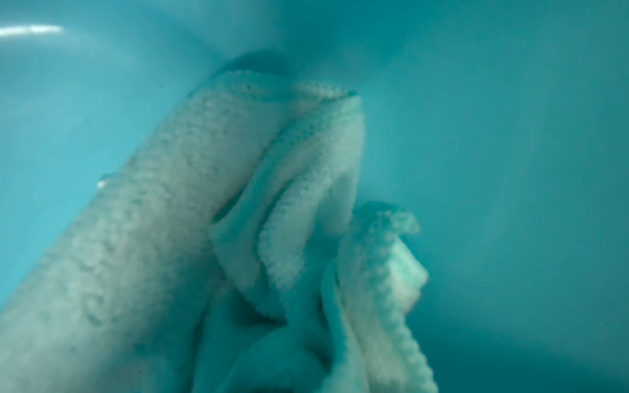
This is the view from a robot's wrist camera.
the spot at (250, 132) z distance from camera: 84 millimetres
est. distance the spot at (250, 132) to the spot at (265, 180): 13 millimetres
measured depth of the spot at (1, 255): 76 millimetres
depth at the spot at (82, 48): 66 millimetres
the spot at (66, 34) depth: 63 millimetres
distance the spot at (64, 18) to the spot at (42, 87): 15 millimetres
